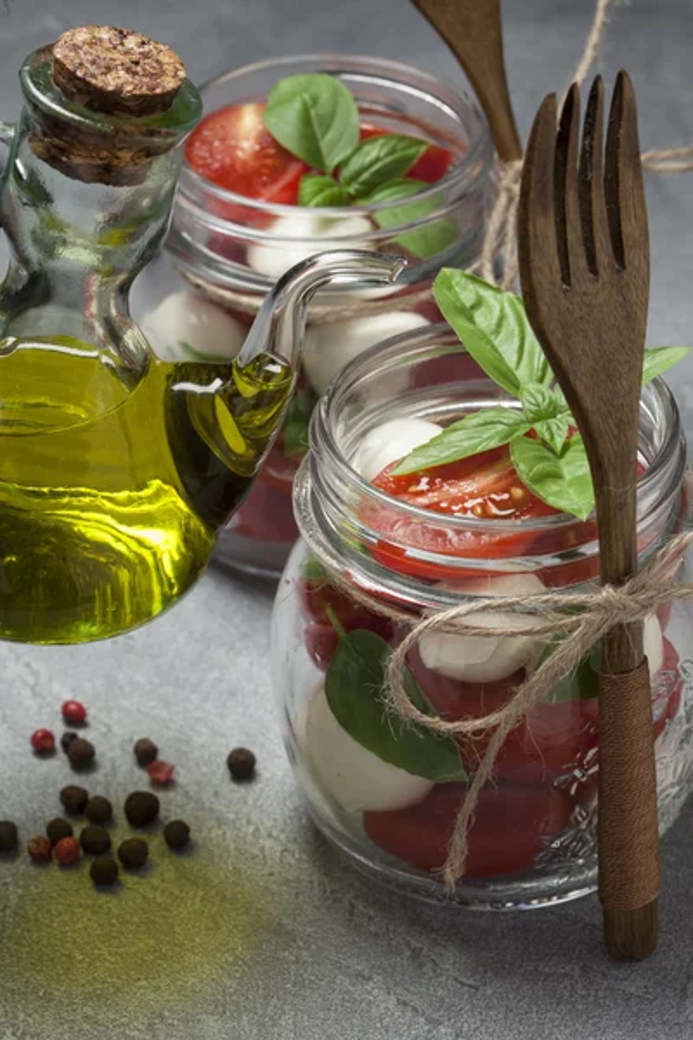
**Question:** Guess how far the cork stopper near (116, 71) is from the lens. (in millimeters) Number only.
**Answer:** 530

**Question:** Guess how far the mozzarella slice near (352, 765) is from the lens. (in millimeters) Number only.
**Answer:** 576

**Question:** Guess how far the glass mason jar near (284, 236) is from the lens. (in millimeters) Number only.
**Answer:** 646

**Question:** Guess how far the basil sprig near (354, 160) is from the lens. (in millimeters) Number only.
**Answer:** 670

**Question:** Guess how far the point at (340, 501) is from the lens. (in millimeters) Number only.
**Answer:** 558

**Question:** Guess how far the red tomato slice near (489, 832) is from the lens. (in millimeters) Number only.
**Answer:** 574

